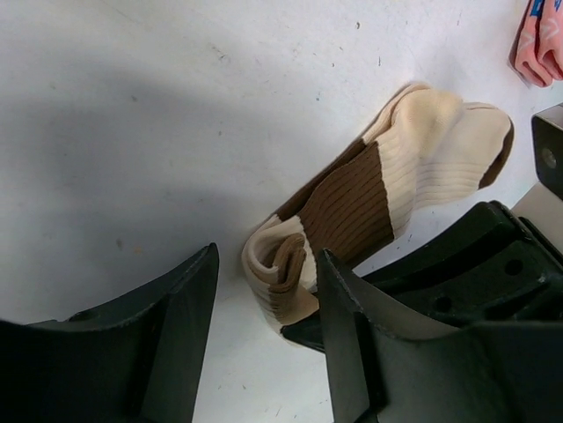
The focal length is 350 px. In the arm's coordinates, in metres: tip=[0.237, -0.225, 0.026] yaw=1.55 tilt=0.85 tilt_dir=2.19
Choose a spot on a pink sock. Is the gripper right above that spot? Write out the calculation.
Pink sock: at (526, 63)
Where the gripper would land: (252, 246)
Error right in the picture ≈ 0.275 m
Error up in the picture ≈ 0.078 m
Picture right, in the arm's axes = (cos(yaw), sin(yaw)) = (cos(1.55), sin(1.55)) = (0.021, 1.000)
Picture up, in the arm's axes = (-sin(yaw), cos(yaw)) = (-1.000, 0.021)
Move = error right × picture right + error up × picture up = 0.275 × (0.021, 1.000) + 0.078 × (-1.000, 0.021) = (-0.072, 0.277) m
Target = tip + move = (0.237, -0.225) + (-0.072, 0.277) = (0.165, 0.052) m
Distance to move = √((-0.072)² + 0.277²) = 0.286 m
Lined up (within 0.02 m)? 0.286 ≥ 0.02, so no
